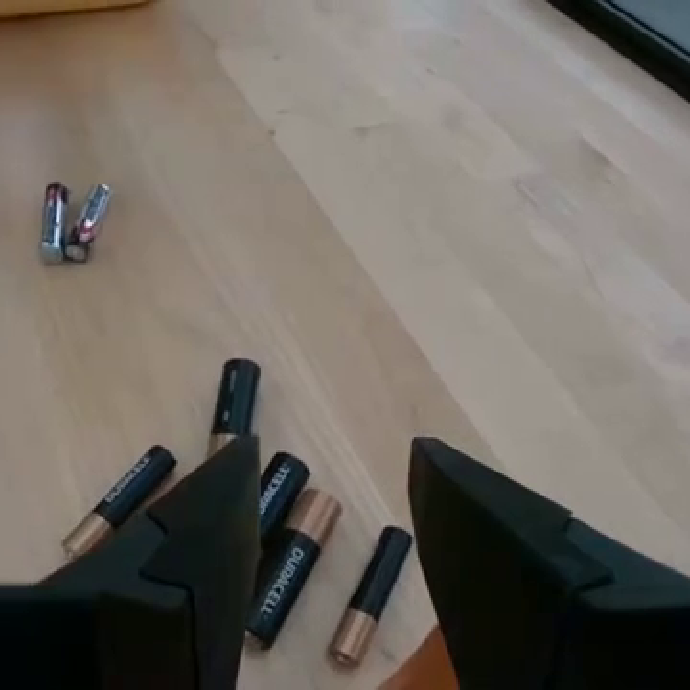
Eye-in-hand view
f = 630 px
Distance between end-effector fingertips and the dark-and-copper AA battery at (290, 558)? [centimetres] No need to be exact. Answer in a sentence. The dark-and-copper AA battery at (290, 558) sits 9 cm from the gripper's fingertips.
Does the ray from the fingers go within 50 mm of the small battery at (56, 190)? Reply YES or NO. NO
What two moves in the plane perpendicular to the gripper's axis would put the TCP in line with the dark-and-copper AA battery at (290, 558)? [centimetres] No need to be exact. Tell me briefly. Shift 1 cm left and 7 cm down.
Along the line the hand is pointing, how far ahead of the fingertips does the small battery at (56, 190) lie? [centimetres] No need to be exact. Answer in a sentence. To be level with the small battery at (56, 190), the gripper must still advance 18 cm.
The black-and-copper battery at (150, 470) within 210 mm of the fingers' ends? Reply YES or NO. YES
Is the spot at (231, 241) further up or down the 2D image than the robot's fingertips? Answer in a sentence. In the 2D image, the spot at (231, 241) appears further up.
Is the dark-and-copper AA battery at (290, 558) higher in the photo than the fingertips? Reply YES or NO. NO.
